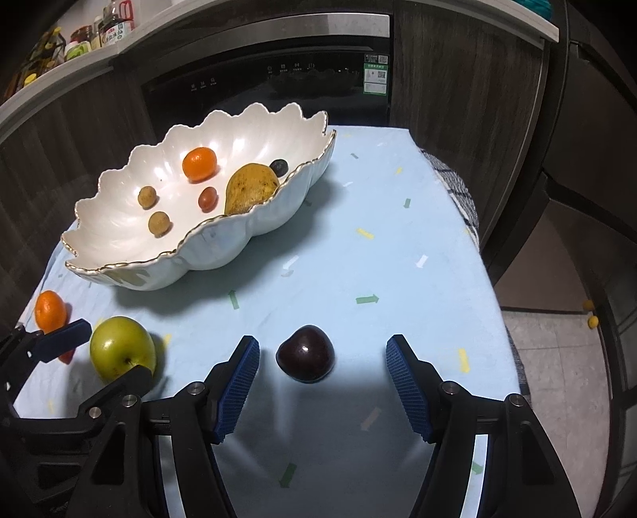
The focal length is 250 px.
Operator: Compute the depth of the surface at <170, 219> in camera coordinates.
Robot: Maybe 0.215 m.
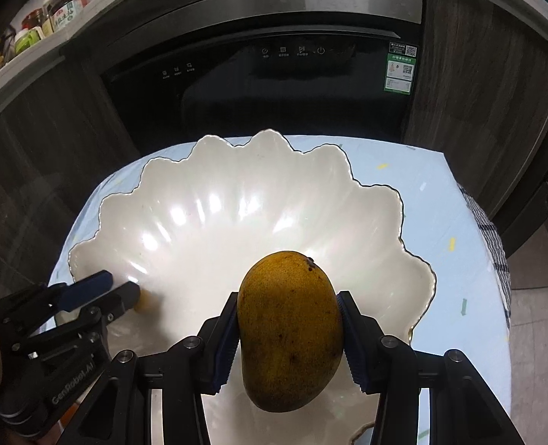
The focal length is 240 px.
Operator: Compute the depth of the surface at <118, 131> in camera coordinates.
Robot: Maybe 0.439 m.
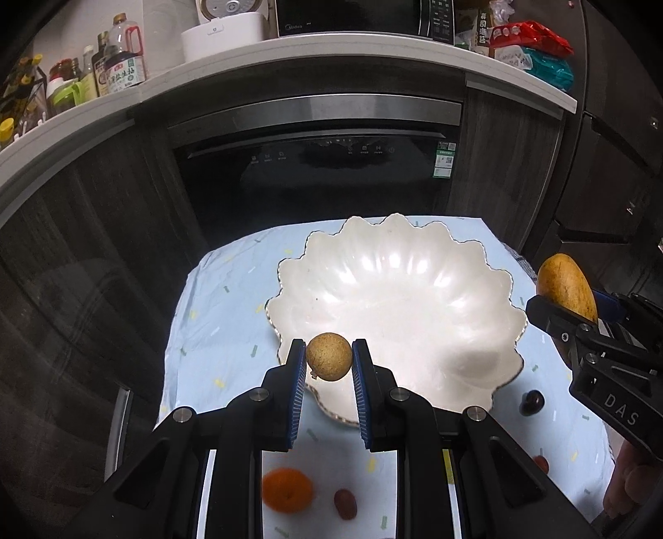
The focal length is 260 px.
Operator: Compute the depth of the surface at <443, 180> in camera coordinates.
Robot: Maybe 0.485 m.
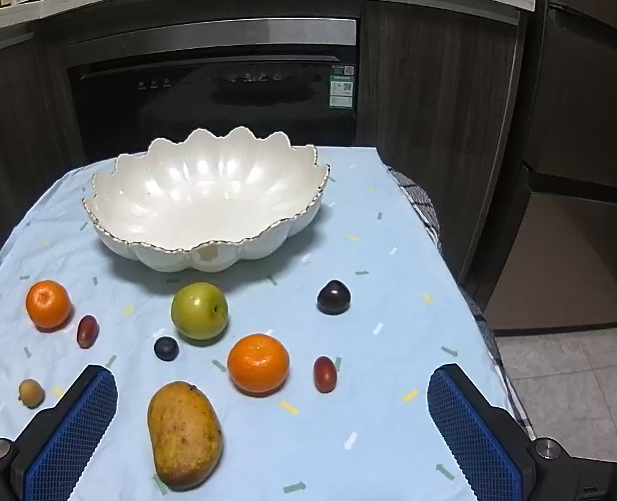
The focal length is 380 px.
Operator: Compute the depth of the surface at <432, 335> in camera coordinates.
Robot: Maybe 0.315 m.
